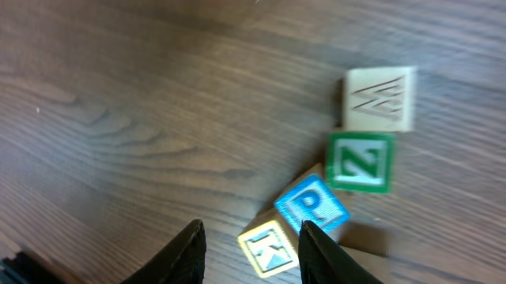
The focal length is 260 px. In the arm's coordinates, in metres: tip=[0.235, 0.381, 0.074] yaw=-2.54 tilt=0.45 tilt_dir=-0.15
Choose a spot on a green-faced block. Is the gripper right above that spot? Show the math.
Green-faced block: at (360, 150)
Going straight down, the gripper lands at: (281, 192)
Error right in the picture ≈ 0.040 m
Error up in the picture ≈ 0.026 m
Picture right, in the arm's axes = (cos(yaw), sin(yaw)) = (cos(-2.54), sin(-2.54)) = (-0.824, -0.566)
Picture up, in the arm's axes = (-sin(yaw), cos(yaw)) = (0.566, -0.824)
Move = error right · picture right + error up · picture up = 0.040 · (-0.824, -0.566) + 0.026 · (0.566, -0.824) = (-0.018, -0.044) m
Goal = tip + move = (0.235, 0.381) + (-0.018, -0.044) = (0.217, 0.337) m
Length of the move = √((-0.018)² + (-0.044)²) = 0.048 m
Lined up (within 0.02 m)? 0.048 ≥ 0.02, so no
